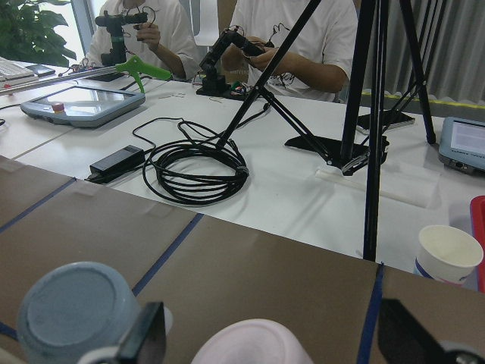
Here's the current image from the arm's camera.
Taken left-right from the claw, the paper cup at column 450, row 253 is located 23.2 cm to the right.
The forward distance from the fingertips along the gripper's axis to the paper cup at column 450, row 253 is 25.3 cm.
